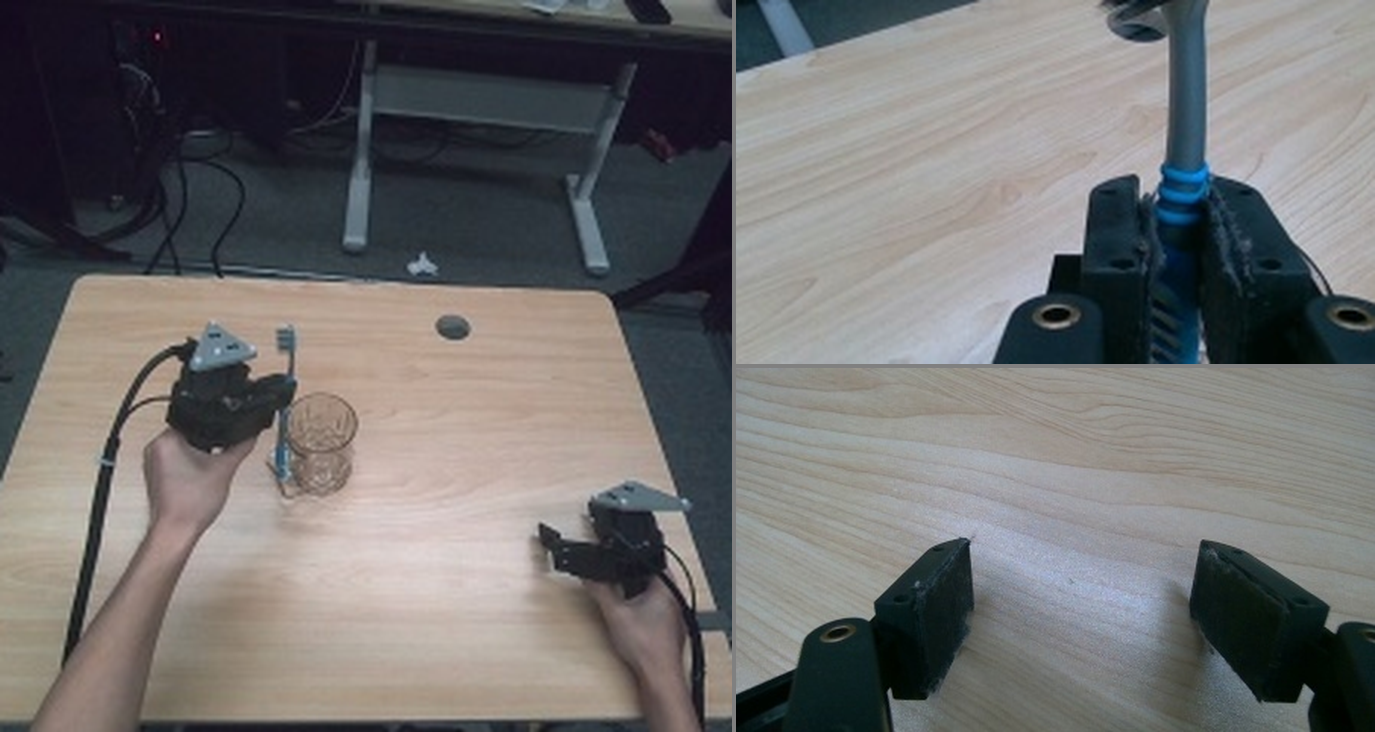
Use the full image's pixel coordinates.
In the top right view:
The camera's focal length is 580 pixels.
how far away is the spot at pixel [996, 237] from the camera in this shot
A rough figure will do. Write numbers in words.
Three hundred five millimetres.
does the spot at pixel [836, 231] exceed 120 millimetres in distance from the camera
Yes.
How far is the spot at pixel [815, 175] from where the picture was taken? A rough figure will do. Write numbers in words.
Three hundred thirty-one millimetres.
So how far away from us is the spot at pixel [1047, 138] in this picture? A rough figure will do. Write numbers in words.
Three hundred fifty-five millimetres.
Need depth of the spot at pixel [903, 178] from the camera. A rough figure will do. Write numbers in words.
Three hundred thirty-one millimetres.
How far is the spot at pixel [996, 237] away from the spot at pixel [836, 231]? A rough figure will do. Write numbers in words.
Eighty-one millimetres.
